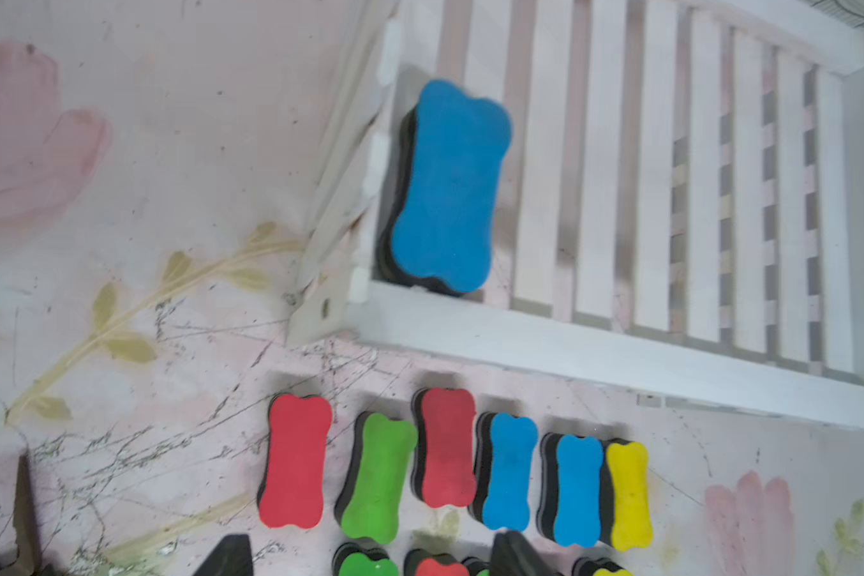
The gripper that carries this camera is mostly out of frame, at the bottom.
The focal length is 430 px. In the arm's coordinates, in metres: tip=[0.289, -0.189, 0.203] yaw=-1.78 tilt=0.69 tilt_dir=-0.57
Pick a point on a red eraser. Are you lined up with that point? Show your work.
Red eraser: at (300, 418)
Where the gripper would land if lowered straight down: (292, 454)
Error right in the picture ≈ 0.004 m
Error up in the picture ≈ 0.019 m
Picture right, in the arm's axes = (cos(yaw), sin(yaw)) = (cos(-1.78), sin(-1.78)) = (-0.208, -0.978)
Picture up, in the arm's axes = (-sin(yaw), cos(yaw)) = (0.978, -0.208)
Move = error right × picture right + error up × picture up = 0.004 × (-0.208, -0.978) + 0.019 × (0.978, -0.208) = (0.018, -0.008) m
New position = tip + move = (0.289, -0.189) + (0.018, -0.008) = (0.307, -0.197) m
Distance to move = √(0.018² + (-0.008)²) = 0.01970 m
Lined up (within 0.02 m)? 0.01970 < 0.02, so yes
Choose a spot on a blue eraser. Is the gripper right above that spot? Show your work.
Blue eraser: at (437, 246)
Where the gripper would land if lowered straight down: (292, 454)
Error right in the picture ≈ 0.033 m
Error up in the picture ≈ 0.081 m
Picture right, in the arm's axes = (cos(yaw), sin(yaw)) = (cos(-1.78), sin(-1.78)) = (-0.208, -0.978)
Picture up, in the arm's axes = (-sin(yaw), cos(yaw)) = (0.978, -0.208)
Move = error right × picture right + error up × picture up = 0.033 × (-0.208, -0.978) + 0.081 × (0.978, -0.208) = (0.072, -0.049) m
New position = tip + move = (0.289, -0.189) + (0.072, -0.049) = (0.361, -0.238) m
Distance to move = √(0.072² + (-0.049)²) = 0.087 m
Lined up (within 0.02 m)? 0.087 ≥ 0.02, so no
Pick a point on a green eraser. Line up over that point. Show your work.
Green eraser: at (386, 440)
Where the gripper would land if lowered straight down: (292, 454)
Error right in the picture ≈ 0.058 m
Error up in the picture ≈ 0.005 m
Picture right, in the arm's axes = (cos(yaw), sin(yaw)) = (cos(-1.78), sin(-1.78)) = (-0.208, -0.978)
Picture up, in the arm's axes = (-sin(yaw), cos(yaw)) = (0.978, -0.208)
Move = error right × picture right + error up × picture up = 0.058 × (-0.208, -0.978) + 0.005 × (0.978, -0.208) = (-0.007, -0.058) m
New position = tip + move = (0.289, -0.189) + (-0.007, -0.058) = (0.282, -0.247) m
Distance to move = √((-0.007)² + (-0.058)²) = 0.058 m
Lined up before moving (within 0.02 m)? 0.058 ≥ 0.02, so no
